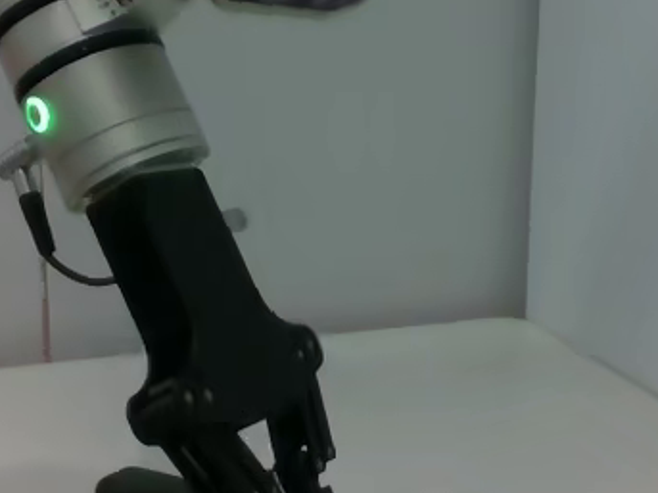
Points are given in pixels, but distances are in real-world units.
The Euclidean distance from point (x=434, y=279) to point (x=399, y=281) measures 3 centimeters.
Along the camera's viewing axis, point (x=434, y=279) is 96 centimeters out.
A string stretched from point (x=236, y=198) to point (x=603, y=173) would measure 27 centimeters.
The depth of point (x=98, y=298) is 87 centimeters.
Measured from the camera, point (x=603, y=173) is 84 centimeters away.
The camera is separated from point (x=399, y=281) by 95 centimeters.
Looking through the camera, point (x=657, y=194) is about 78 centimeters away.
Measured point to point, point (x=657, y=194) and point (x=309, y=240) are 27 centimeters apart.
